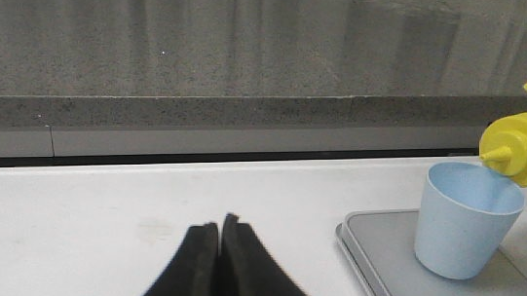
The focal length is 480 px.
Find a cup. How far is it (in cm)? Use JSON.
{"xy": [468, 235], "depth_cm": 37.6}
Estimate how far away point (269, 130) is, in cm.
61.6
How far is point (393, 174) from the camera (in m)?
0.626
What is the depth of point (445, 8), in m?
1.055
